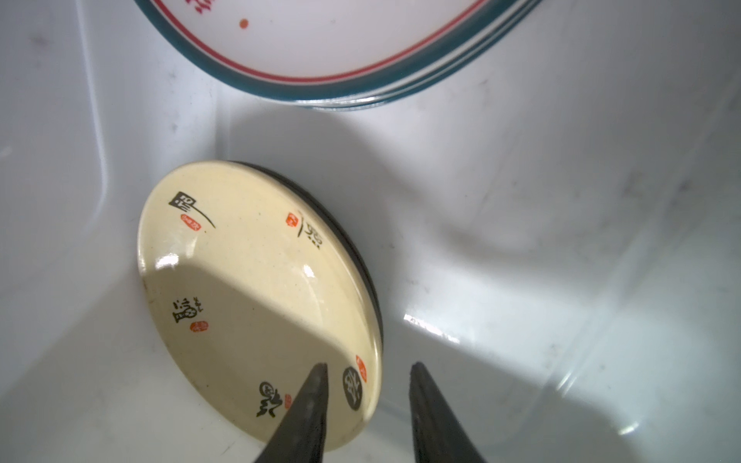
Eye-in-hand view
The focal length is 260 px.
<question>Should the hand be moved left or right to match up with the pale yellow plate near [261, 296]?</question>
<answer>left</answer>
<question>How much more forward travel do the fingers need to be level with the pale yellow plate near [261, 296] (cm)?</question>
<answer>around 5.6 cm</answer>
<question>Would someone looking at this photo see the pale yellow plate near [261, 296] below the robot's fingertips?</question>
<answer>no</answer>
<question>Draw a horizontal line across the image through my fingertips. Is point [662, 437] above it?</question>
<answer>no</answer>
